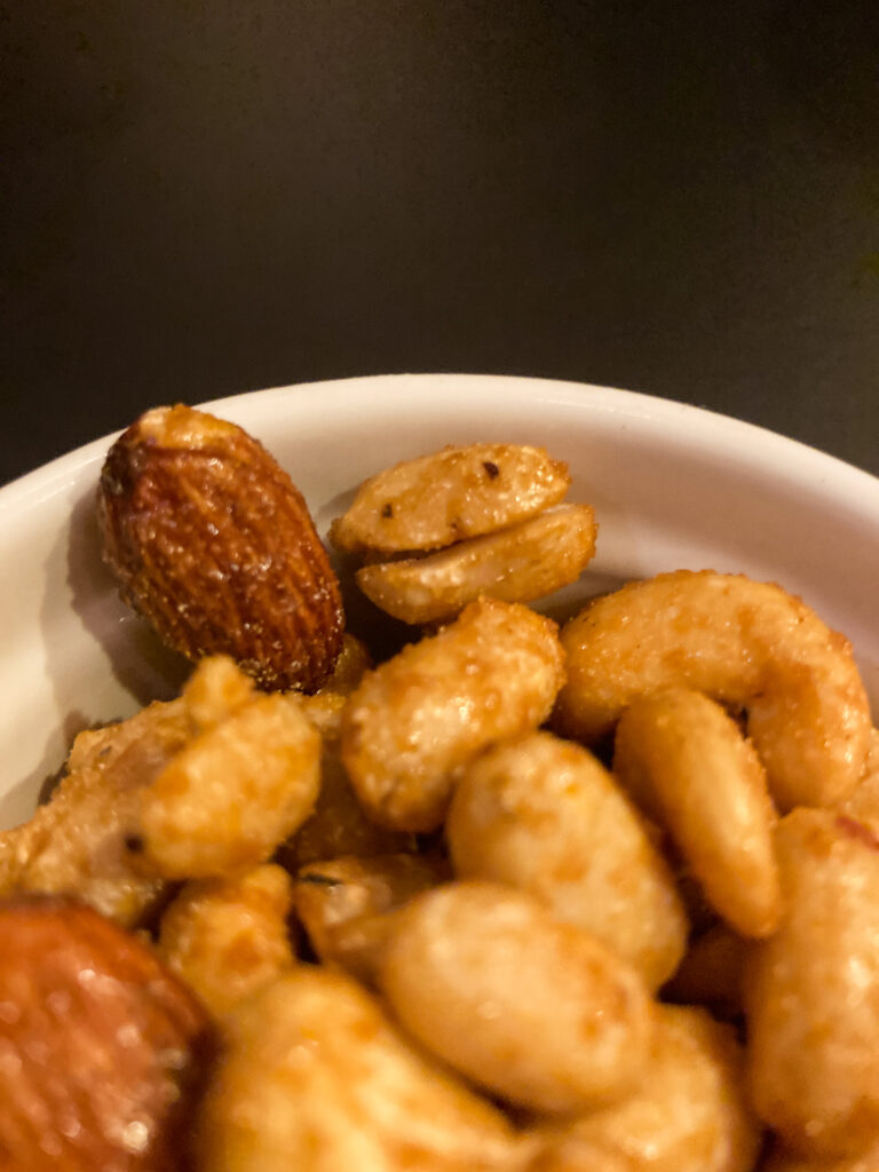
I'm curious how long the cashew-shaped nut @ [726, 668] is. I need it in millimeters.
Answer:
approx. 24mm
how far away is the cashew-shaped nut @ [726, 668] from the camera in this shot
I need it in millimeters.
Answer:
approx. 118mm
